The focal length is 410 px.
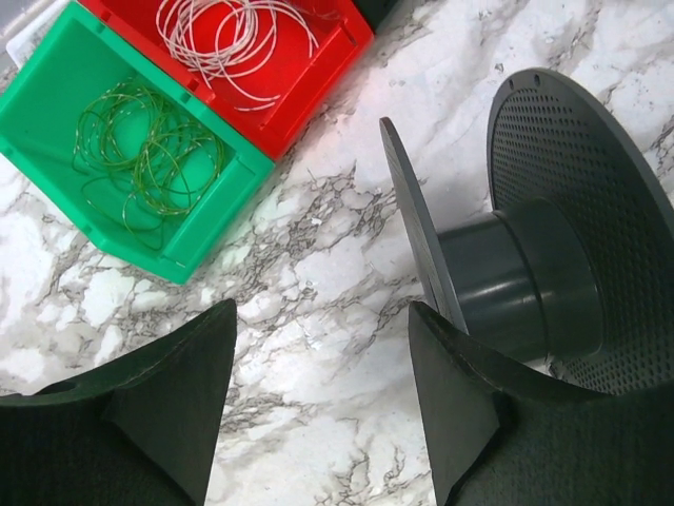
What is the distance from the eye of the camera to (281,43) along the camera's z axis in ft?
1.136

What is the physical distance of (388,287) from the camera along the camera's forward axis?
322 mm

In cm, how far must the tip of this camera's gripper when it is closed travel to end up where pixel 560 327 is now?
10.0

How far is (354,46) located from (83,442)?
0.308 m

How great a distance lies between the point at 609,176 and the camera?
0.137m

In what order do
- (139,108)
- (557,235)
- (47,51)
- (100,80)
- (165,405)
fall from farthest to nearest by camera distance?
(139,108) > (100,80) > (47,51) > (557,235) > (165,405)

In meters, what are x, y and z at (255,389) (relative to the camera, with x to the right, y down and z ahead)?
(-0.069, 0.107, 0.336)

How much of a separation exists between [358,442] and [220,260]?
18.4 centimetres

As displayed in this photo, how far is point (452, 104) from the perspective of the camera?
0.322 meters

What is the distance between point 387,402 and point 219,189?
0.205 metres

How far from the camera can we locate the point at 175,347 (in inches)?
3.92

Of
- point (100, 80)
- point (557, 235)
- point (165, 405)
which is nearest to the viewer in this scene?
point (165, 405)

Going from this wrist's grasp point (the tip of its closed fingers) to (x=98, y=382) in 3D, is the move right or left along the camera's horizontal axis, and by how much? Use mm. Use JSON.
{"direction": "left", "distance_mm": 39}

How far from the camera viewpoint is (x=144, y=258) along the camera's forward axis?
29.7 centimetres

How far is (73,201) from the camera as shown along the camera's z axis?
28.8cm

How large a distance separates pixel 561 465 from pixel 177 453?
0.263ft

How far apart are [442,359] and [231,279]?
0.893ft

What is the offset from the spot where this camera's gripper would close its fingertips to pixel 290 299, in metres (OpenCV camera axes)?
(-0.034, 0.015, 0.186)

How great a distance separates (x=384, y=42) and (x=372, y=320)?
0.739 ft

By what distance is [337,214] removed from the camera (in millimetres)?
333

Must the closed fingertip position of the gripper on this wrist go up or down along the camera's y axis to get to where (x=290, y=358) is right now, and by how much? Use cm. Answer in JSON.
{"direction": "down", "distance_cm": 6.2}

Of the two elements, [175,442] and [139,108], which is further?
[139,108]

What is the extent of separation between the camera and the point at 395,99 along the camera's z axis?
0.330 meters

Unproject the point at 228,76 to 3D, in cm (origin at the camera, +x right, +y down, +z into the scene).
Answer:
(-9.4, -15.2, 34.3)

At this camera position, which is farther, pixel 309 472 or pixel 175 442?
pixel 309 472

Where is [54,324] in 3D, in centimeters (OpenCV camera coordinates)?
(-26.2, 6.0, 37.4)

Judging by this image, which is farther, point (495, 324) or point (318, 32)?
point (318, 32)
